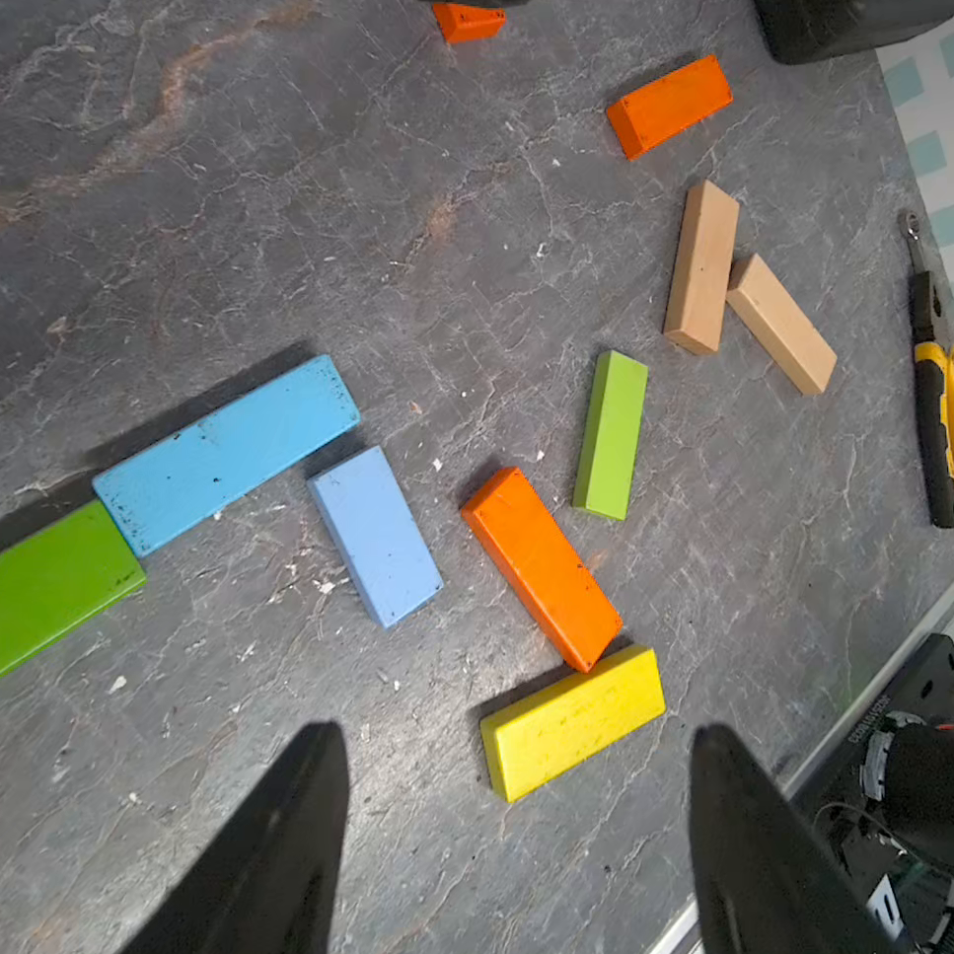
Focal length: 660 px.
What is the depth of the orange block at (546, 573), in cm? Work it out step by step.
Actual size ~ 9.2 cm
Edges: (485, 483), (601, 654)
Size in pixels = sqrt((601 - 485)**2 + (654 - 483)**2) = 207 px
Distance = focal length * actual size / size in pixels = 660 * 9.2 / 207 = 29.3 cm
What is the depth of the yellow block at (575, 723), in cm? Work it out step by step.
Actual size ~ 3.4 cm
Edges: (556, 684), (591, 754)
Size in pixels = sqrt((591 - 556)**2 + (754 - 684)**2) = 78 px
Distance = focal length * actual size / size in pixels = 660 * 3.4 / 78 = 28.8 cm
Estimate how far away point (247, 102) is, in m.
0.263
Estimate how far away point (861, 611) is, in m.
0.417
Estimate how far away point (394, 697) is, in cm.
26.2
